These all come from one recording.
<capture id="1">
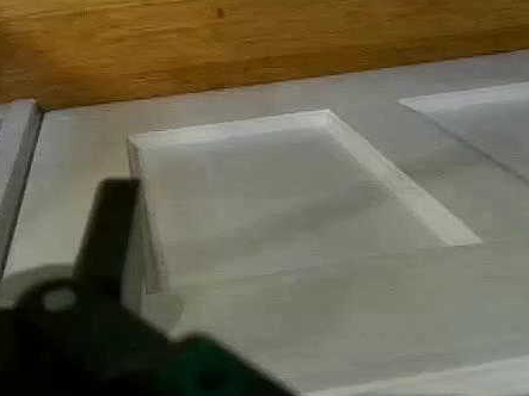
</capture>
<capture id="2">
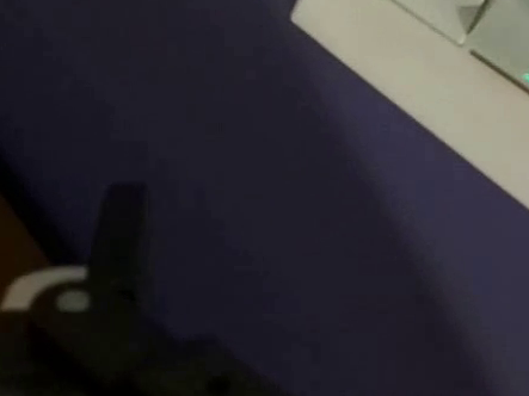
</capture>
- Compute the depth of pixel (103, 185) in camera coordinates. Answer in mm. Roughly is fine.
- 363 millimeters.
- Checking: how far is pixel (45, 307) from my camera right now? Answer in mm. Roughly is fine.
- 115 millimeters.
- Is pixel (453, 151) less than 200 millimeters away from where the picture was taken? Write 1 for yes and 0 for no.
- 0
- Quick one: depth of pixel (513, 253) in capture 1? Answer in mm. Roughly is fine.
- 715 millimeters.
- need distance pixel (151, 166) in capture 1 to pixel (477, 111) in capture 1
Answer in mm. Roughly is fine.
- 426 millimeters.
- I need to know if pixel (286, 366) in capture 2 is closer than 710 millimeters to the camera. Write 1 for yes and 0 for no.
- 1
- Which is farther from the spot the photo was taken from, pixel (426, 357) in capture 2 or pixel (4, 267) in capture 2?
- Pixel (4, 267) in capture 2.
